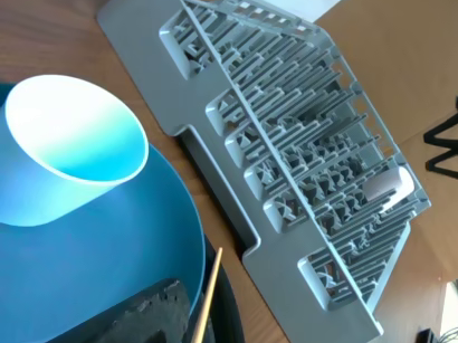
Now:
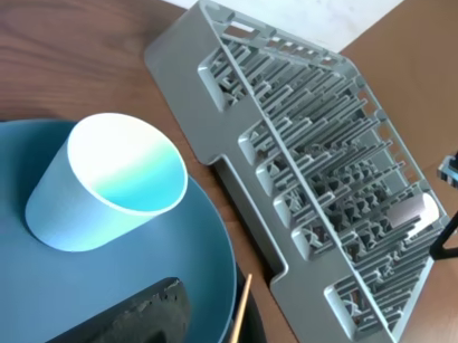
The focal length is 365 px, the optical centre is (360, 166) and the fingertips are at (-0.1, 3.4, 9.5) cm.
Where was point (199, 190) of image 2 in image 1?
[163, 160]
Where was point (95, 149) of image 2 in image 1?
[40, 112]
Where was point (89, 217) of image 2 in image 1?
[40, 189]
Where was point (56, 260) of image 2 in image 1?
[8, 237]
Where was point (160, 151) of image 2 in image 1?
[115, 117]
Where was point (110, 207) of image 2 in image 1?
[62, 177]
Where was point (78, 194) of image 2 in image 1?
[24, 164]
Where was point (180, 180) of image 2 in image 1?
[140, 148]
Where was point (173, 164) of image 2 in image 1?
[131, 131]
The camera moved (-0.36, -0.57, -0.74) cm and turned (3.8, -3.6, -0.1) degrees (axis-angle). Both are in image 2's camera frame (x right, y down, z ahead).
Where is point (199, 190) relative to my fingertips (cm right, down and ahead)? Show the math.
Same point in image 1: (163, 160)
Lens distortion: small
With the camera's turn undone = (163, 160) rotated by (-3.8, 3.6, 0.1) degrees = (191, 184)
Parallax in x = 191 - 199 = -8 px, too small to triangulate
Estimated depth ≈ 32.3 cm
Right of the camera ≈ -14.4 cm
Down from the camera ≈ 2.1 cm
Offset = (right, down, depth) - fingertips = (-14.4, 2.1, 32.3) - (-0.1, 3.4, 9.5) = (-14.3, -1.3, 22.8) cm
Is that point where the fingertips would close? no
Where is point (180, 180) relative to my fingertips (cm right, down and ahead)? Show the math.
Same point in image 1: (140, 148)
Lens distortion: small
With the camera's turn undone = (140, 148) rotated by (-3.8, 3.6, 0.1) degrees = (170, 172)
Parallax in x = 170 - 180 = -10 px
Pixels from centre = 170 - 360 = -190 px
Depth = (focal length · move right - pixels from centre · move ahead) / parallax = (365 · (-0.36) - (-190) · (-0.74)) / (-10) = (-131.4 - 140.6) / (-10) = -272 / (-10) = 27.2 cm
Right of the camera = (x - centre x) · depth / focal length = (180 - 360) · 27.2 / 365 = -13.4 cm
Down from the camera = (y - centre y) · depth / focal length = (180 - 166) · 27.2 / 365 = 1.0 cm
Offset = (right, down, depth) - fingertips = (-13.4, 1.0, 27.2) - (-0.1, 3.4, 9.5) = (-13.3, -2.4, 17.7) cm
Is that point where the fingertips would close? no
